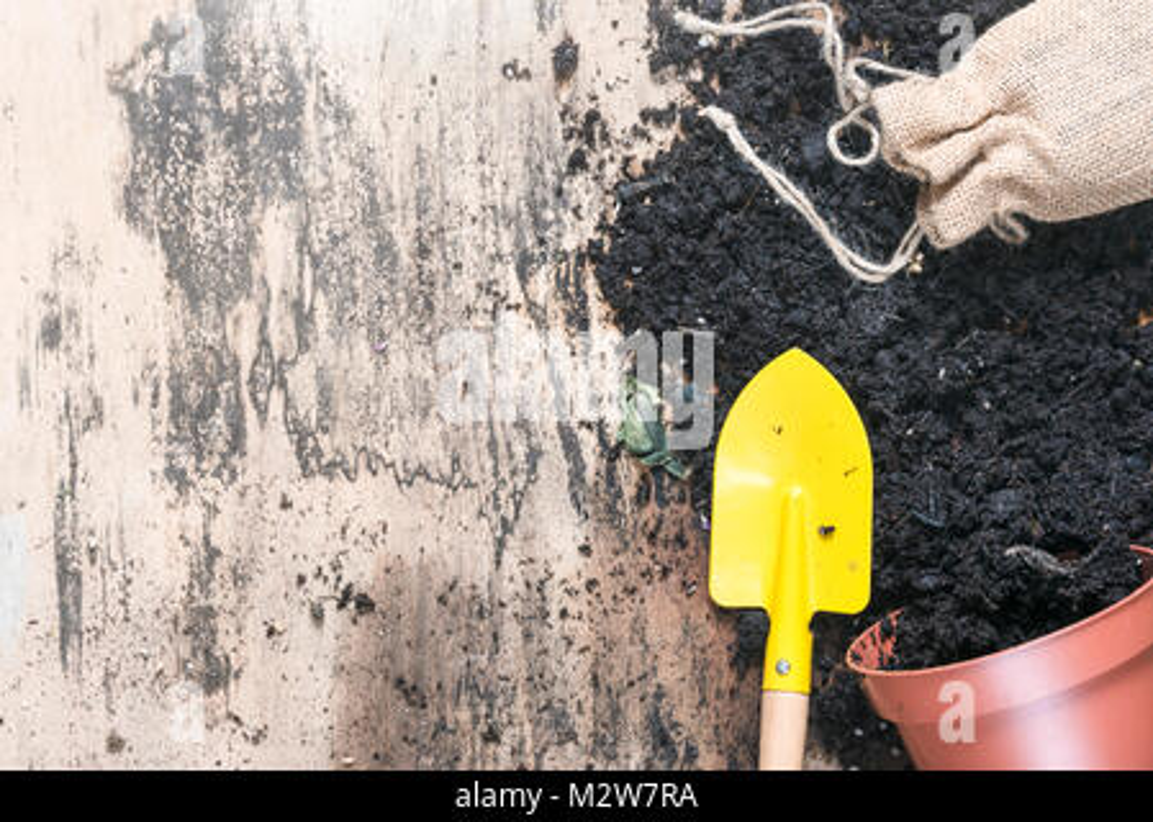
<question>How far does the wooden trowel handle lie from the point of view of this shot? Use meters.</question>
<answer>about 0.502 meters</answer>
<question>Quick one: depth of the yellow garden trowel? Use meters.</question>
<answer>about 0.514 meters</answer>
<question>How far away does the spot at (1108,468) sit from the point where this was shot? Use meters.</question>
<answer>about 0.514 meters</answer>
